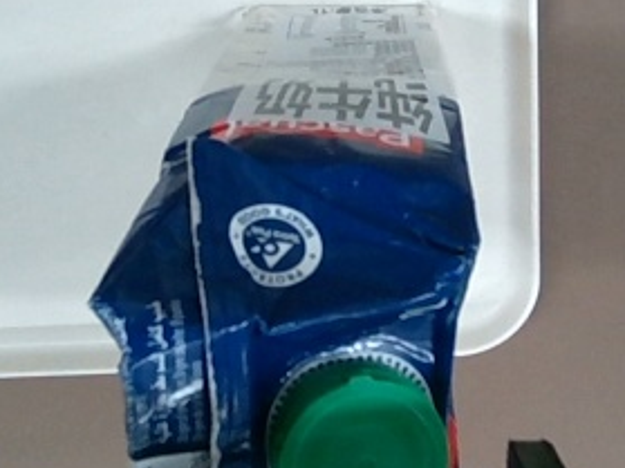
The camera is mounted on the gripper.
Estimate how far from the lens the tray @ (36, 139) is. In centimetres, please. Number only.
34.6

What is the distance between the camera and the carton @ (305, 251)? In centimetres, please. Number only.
15.3

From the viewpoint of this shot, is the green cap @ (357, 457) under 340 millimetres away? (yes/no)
yes

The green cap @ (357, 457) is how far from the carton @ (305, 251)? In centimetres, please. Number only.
3.5

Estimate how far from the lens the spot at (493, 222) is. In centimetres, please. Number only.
34.6

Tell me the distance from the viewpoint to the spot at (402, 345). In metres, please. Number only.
0.152

